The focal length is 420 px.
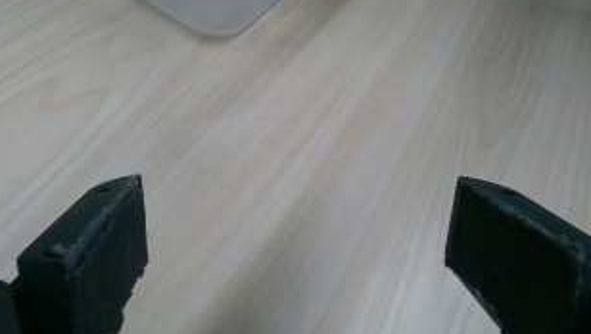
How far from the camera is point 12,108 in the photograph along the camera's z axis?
16.6 centimetres

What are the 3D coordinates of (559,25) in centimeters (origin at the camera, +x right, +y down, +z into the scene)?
(18.8, -10.1, 31.4)

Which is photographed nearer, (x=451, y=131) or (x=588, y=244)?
(x=588, y=244)

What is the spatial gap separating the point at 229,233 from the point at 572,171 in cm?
19.1

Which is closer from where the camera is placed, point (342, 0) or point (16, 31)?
point (16, 31)

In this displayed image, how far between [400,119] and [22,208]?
0.178 metres

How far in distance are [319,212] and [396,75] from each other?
10.3 centimetres

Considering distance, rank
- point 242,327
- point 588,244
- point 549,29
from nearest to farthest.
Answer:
point 588,244 < point 242,327 < point 549,29

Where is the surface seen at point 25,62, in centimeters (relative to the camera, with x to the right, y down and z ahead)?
(-12.2, -4.8, 17.9)

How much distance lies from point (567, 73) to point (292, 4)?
184 millimetres

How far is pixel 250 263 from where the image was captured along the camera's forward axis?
0.160 metres

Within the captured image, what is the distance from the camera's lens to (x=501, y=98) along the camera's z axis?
253 mm

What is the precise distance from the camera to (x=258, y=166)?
18.4 centimetres

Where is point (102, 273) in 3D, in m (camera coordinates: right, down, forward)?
(-0.031, 0.017, 0.064)

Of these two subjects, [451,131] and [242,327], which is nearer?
[242,327]

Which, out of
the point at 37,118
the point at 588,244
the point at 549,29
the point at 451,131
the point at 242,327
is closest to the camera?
the point at 588,244

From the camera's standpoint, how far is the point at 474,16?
0.962 ft

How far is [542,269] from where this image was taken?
0.064m

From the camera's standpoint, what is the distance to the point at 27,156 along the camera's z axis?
157 millimetres

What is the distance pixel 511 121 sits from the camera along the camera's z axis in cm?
24.4

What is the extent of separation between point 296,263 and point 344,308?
2.5cm

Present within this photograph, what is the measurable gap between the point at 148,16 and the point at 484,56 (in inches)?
7.99

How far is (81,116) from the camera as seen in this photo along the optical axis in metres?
0.173
